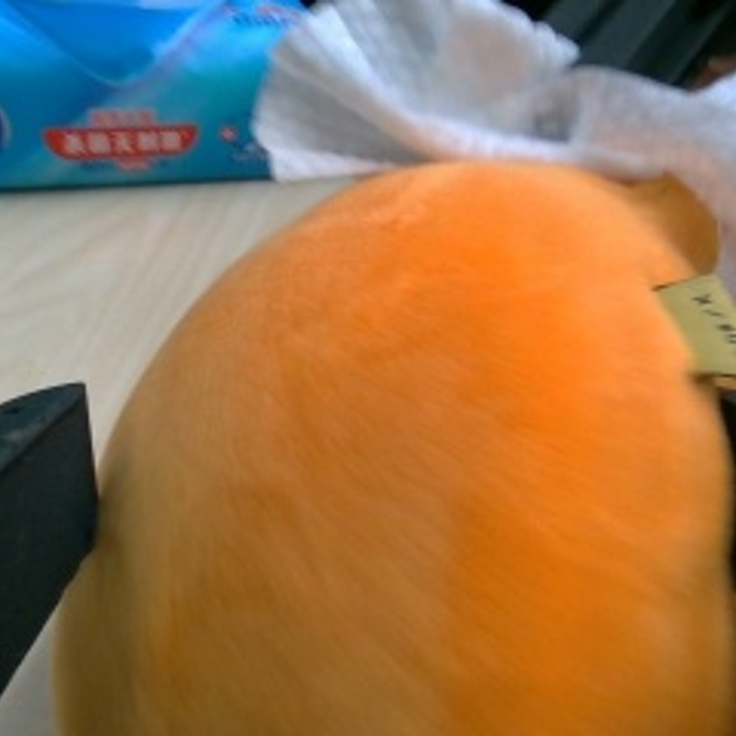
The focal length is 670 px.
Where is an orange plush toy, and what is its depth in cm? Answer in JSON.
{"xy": [409, 553], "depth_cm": 6.9}
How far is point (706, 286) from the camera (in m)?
0.09
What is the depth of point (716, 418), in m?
0.08
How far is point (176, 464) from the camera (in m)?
0.09
